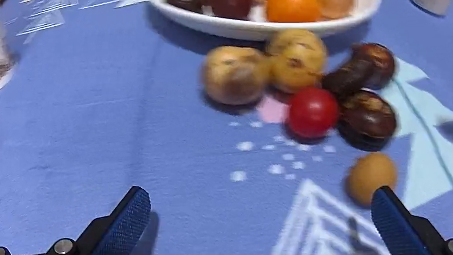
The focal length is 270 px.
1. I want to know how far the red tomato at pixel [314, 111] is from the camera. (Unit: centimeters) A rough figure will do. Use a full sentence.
The estimated depth of the red tomato at pixel [314, 111] from the camera is 16 centimeters.
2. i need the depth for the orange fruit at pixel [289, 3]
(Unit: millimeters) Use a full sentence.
Seen from the camera, the orange fruit at pixel [289, 3] lies at a depth of 196 millimeters.
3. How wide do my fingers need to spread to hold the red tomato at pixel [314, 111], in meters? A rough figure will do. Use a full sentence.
The estimated width of the red tomato at pixel [314, 111] is 0.03 meters.
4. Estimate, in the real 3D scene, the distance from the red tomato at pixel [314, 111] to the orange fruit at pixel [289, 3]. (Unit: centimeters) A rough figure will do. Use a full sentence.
The real-world distance between the red tomato at pixel [314, 111] and the orange fruit at pixel [289, 3] is approximately 9 centimeters.
